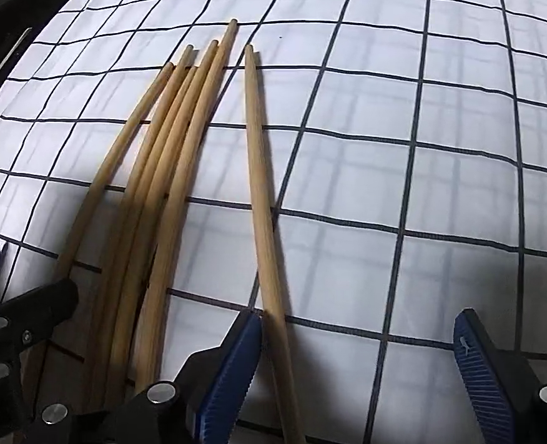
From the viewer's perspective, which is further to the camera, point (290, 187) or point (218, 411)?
point (290, 187)

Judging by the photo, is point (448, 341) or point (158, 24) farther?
point (158, 24)

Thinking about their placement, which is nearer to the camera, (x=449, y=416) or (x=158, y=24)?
(x=449, y=416)

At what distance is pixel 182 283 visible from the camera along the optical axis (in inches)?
5.75

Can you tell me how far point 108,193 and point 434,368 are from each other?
6.32 inches

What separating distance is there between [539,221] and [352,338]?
0.283 feet

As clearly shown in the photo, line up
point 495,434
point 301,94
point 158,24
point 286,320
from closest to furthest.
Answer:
point 495,434 → point 286,320 → point 301,94 → point 158,24

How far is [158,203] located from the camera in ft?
0.535

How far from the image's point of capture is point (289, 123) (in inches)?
6.57

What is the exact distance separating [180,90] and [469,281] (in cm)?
16.5

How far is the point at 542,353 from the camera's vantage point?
0.339 feet

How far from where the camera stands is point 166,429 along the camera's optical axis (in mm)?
72

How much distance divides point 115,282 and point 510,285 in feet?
0.509

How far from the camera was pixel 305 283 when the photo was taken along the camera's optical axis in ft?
0.443

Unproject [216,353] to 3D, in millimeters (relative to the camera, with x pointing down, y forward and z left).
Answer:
(35, 99, 16)

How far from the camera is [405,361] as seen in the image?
0.115 metres

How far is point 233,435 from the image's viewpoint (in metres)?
0.117

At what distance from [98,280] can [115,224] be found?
2.6 centimetres

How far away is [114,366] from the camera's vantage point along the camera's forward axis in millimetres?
136

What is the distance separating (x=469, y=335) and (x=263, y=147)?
0.111 metres

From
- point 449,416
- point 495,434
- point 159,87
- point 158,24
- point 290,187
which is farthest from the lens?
point 158,24

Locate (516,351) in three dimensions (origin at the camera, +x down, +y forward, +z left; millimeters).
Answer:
(45, 106, -81)

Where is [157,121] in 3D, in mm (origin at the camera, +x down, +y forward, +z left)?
(-50, 184, 60)
